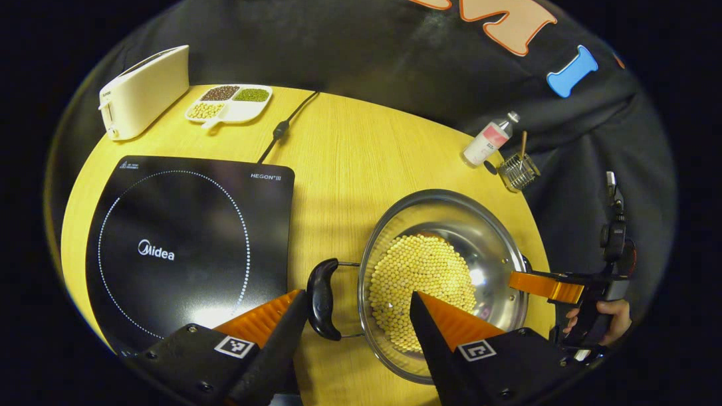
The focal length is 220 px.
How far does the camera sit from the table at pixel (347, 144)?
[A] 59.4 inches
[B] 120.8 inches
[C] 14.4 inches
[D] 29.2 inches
C
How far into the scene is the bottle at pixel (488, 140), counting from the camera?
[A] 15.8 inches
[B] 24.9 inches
A
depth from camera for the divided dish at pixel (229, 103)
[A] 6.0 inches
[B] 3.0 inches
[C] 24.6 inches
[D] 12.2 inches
D
